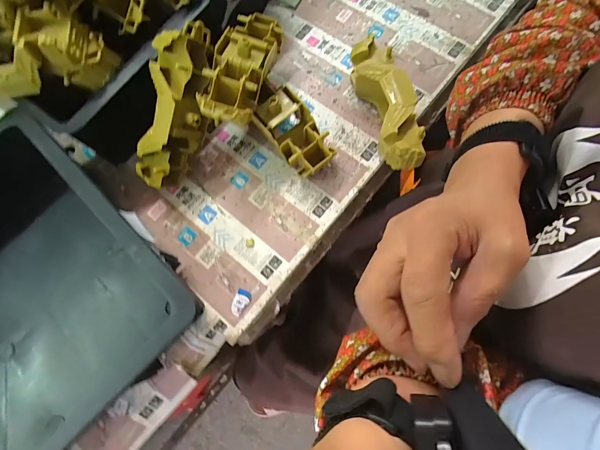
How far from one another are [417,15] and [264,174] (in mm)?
301

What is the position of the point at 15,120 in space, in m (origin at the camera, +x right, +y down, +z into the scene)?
(-0.300, -0.110, 0.335)

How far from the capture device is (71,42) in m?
0.305

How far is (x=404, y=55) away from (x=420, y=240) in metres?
0.348

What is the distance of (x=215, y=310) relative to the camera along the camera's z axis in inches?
14.47

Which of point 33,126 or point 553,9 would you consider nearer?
point 553,9

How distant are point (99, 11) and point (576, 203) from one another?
1.542ft

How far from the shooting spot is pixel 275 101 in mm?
367

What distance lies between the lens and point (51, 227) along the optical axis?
0.400 meters

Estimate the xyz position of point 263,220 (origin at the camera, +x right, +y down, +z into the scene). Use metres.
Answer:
(-0.045, -0.005, 0.390)

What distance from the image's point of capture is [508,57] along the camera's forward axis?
0.266m

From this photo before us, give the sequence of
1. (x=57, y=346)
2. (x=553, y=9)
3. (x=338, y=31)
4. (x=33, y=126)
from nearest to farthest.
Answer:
(x=553, y=9) → (x=33, y=126) → (x=57, y=346) → (x=338, y=31)

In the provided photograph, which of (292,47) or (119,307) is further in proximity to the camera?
(292,47)

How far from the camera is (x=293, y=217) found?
389 mm

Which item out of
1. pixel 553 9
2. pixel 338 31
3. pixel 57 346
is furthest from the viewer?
pixel 338 31

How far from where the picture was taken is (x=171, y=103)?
0.328m

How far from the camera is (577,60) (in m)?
0.250

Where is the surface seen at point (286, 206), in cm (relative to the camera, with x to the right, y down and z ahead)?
(-1.7, -2.2, 39.4)

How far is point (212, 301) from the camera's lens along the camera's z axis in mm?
372

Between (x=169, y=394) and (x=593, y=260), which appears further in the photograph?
(x=169, y=394)

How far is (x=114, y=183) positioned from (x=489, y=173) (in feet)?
1.394

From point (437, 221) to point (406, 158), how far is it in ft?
0.632

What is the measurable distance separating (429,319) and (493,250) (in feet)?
0.198
